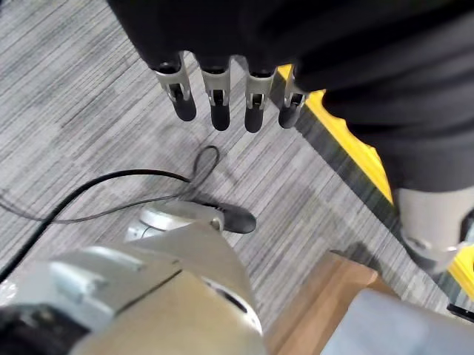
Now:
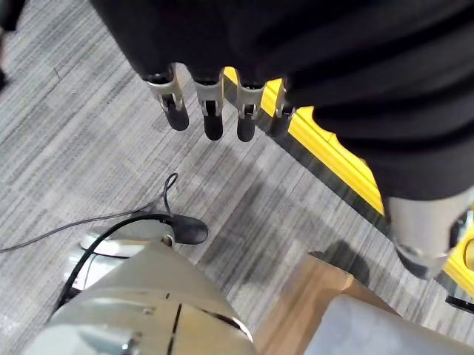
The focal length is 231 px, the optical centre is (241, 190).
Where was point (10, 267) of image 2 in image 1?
[66, 235]
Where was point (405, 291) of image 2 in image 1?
[412, 295]
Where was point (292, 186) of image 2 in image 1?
[321, 187]
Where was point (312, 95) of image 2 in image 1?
on the gripper
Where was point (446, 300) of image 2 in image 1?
[448, 308]
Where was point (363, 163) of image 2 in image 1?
hidden
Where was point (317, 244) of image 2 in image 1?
[338, 243]
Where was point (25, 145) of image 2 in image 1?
[91, 124]
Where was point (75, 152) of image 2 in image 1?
[135, 136]
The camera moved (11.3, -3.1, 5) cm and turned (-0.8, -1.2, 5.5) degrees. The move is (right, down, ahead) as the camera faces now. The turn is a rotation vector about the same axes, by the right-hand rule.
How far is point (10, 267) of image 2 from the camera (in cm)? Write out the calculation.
Match in image 1: (66, 235)
Lens distortion: small
Without the rotation = (66, 235) rotated by (0.8, 1.2, -5.5) degrees = (79, 247)
Parallax in x = 79 - 10 = 69 px
Pixels from centre = 79 - 241 = -162 px
Depth = (focal length · move right - pixels from centre · move ahead) / parallax = (231 · 11.3 - (-162) · 5) / 69 = (2610.3 - (-810)) / 69 = 3420.3 / 69 = 49.6 cm
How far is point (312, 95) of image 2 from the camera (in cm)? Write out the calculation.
Match in image 1: it moves with the camera, so can't triangulate
Depth ≈ 6.9 cm
